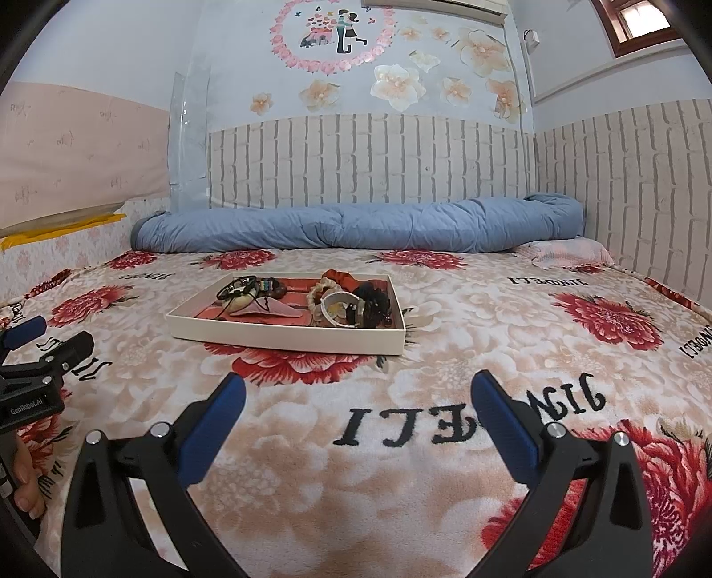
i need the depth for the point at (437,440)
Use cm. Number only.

19.0

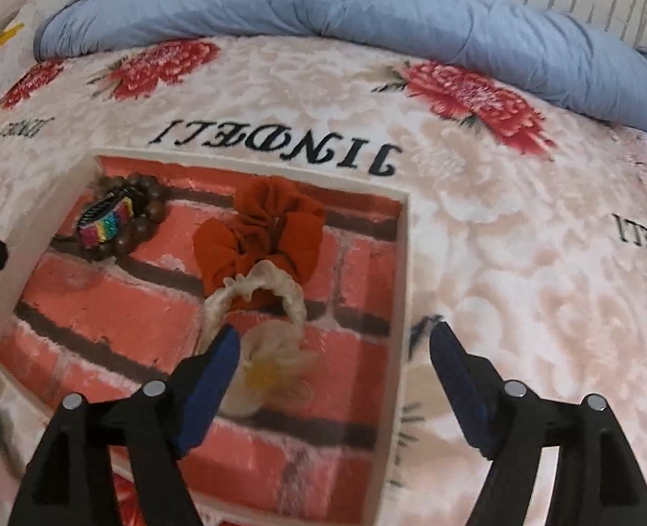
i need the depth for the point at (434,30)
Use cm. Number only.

41.7

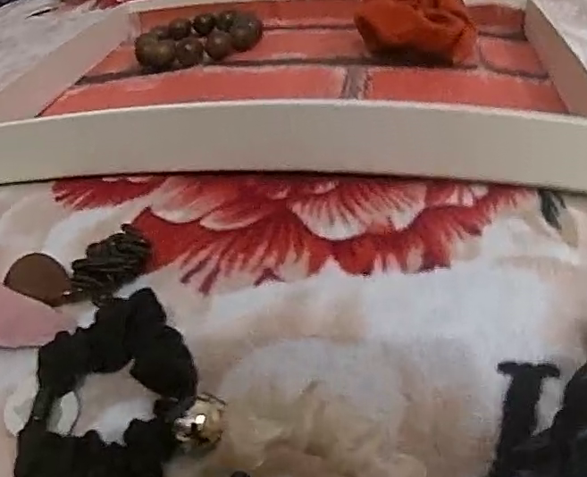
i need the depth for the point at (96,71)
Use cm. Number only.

38.6

